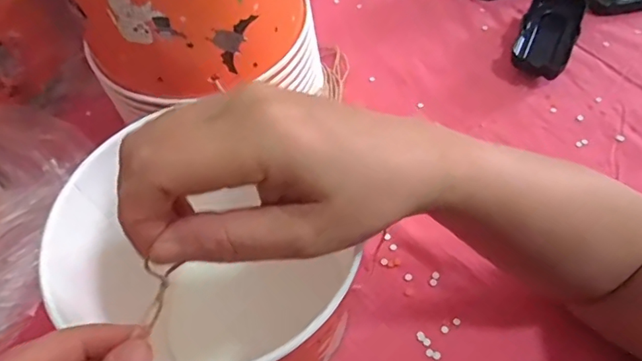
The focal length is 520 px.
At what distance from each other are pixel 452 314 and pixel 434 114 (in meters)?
0.195

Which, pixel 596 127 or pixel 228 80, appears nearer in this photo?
pixel 228 80

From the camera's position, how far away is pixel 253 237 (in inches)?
7.28

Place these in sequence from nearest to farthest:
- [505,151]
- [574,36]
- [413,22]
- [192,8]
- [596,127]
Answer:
[505,151], [192,8], [596,127], [574,36], [413,22]

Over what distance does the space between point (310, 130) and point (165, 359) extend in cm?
24.4

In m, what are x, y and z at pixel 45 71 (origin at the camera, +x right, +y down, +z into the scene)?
(-0.249, -0.099, 0.499)

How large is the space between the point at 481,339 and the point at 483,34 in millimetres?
312

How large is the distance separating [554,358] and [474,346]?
0.176 feet

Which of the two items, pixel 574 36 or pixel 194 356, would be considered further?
pixel 574 36

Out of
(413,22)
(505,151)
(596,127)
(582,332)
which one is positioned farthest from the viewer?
(413,22)

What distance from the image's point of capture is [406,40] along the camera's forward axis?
20.83 inches

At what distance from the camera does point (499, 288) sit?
36.3cm

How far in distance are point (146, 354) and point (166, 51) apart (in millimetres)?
189

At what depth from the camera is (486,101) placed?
0.475 m

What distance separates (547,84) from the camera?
469 mm

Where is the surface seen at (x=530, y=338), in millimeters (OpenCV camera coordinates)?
(146, 110, 346)

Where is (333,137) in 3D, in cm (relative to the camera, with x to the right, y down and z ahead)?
(0.5, -1.5, 18.6)

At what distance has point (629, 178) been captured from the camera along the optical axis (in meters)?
0.415

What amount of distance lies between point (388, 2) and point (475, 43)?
110 millimetres

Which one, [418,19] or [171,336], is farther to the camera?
[418,19]

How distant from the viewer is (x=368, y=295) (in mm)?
377

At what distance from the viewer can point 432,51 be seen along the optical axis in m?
0.519

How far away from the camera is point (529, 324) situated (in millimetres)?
350
